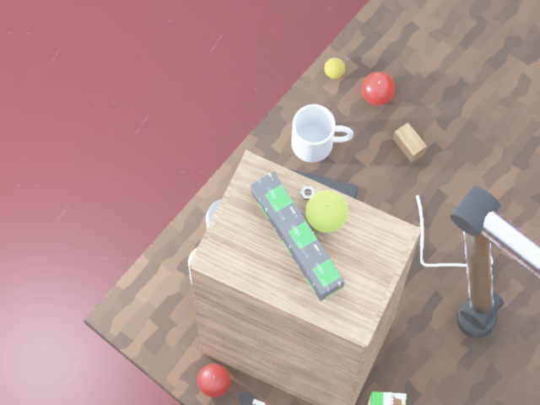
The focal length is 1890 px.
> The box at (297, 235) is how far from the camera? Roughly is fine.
9 ft
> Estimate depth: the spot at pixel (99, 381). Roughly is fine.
14 ft
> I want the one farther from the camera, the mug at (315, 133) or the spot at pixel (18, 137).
the spot at pixel (18, 137)
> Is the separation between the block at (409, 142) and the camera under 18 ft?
yes
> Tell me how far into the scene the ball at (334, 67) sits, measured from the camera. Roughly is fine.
12 ft
